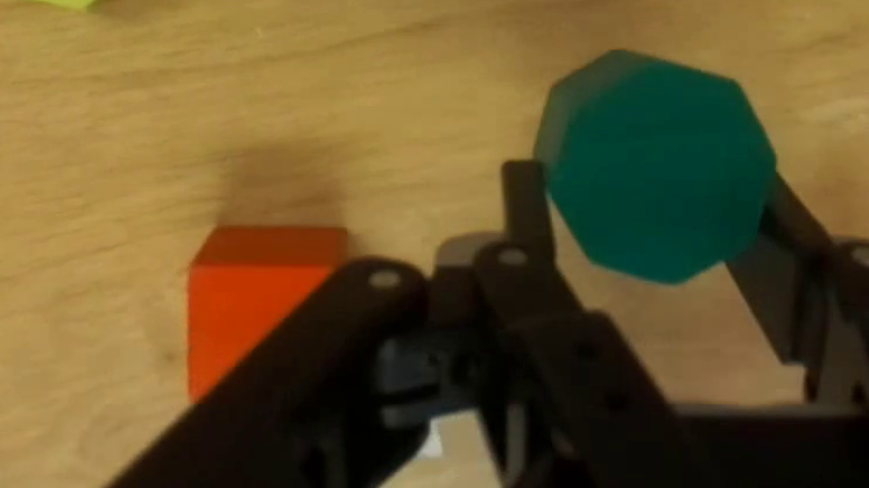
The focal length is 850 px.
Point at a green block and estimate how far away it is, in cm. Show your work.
Location: (663, 167)
Edges: (623, 273), (682, 66)
Apparent size = sqrt((682 - 623)**2 + (273 - 66)**2) = 215 px
Actual size ~ 3.8 cm
Depth = focal length * actual size / apparent size = 850 * 3.8 / 215 = 15.0 cm
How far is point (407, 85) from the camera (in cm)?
20.6
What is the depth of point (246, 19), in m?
0.199
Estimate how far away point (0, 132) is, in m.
0.198
